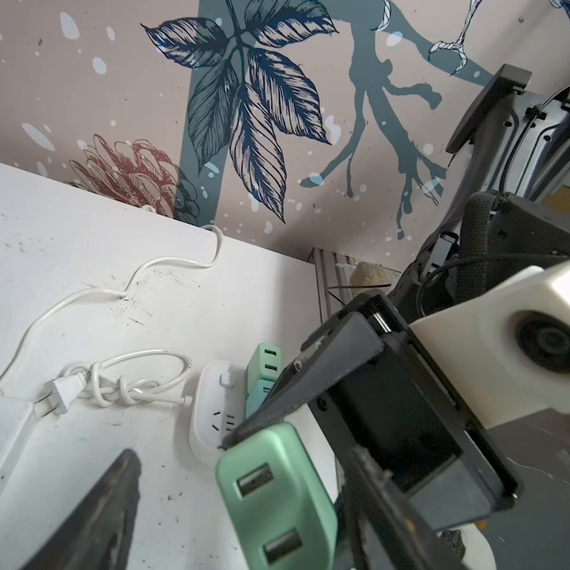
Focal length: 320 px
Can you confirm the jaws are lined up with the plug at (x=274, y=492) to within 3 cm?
yes
